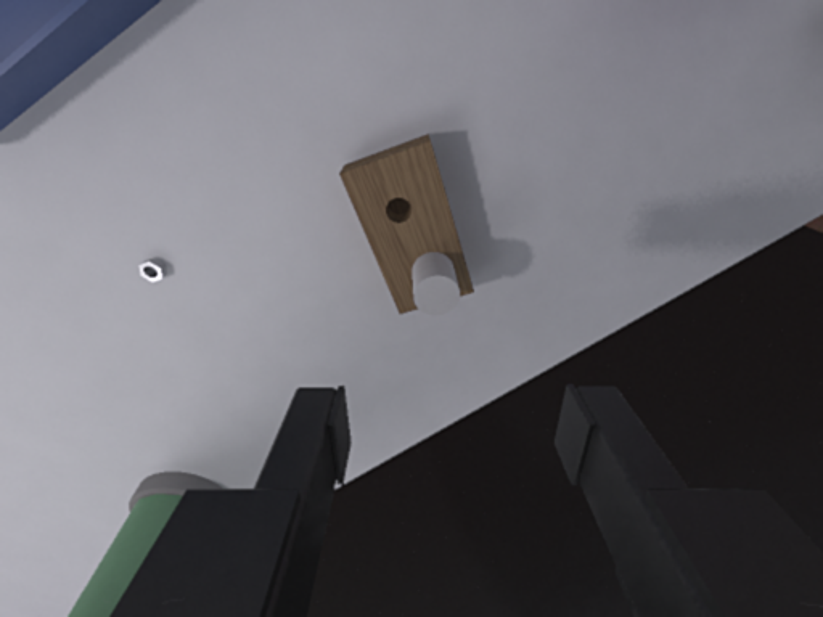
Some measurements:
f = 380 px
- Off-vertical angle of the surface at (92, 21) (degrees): 0°
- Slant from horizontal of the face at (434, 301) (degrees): 0°
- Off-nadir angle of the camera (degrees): 33°
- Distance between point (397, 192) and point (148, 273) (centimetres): 17.4 cm
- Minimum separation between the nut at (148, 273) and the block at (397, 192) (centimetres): 13.6 cm
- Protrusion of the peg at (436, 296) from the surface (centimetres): 3.0 cm
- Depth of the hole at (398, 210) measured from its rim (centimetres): 1.6 cm
